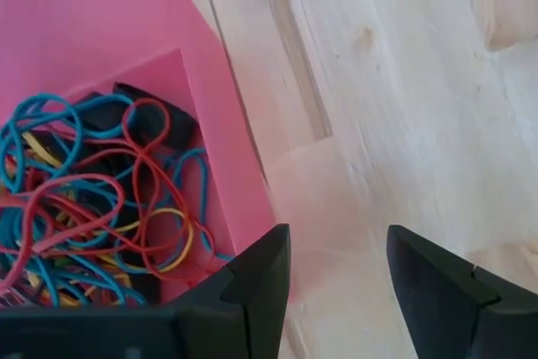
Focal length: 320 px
How far ahead along the tool axis is the bright pink translucent bin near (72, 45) from the TCP, in inches? Reply in plain English.
=> Looking down the gripper's axis, the fingertips are behind the bright pink translucent bin by 4.4 inches.
Give me the in-plane correction for aiming the gripper at the bright pink translucent bin. Give it in inches. Reply in plain English.
=> To aim the arm at the bright pink translucent bin, jog it 6.1 inches left and 2.7 inches up.
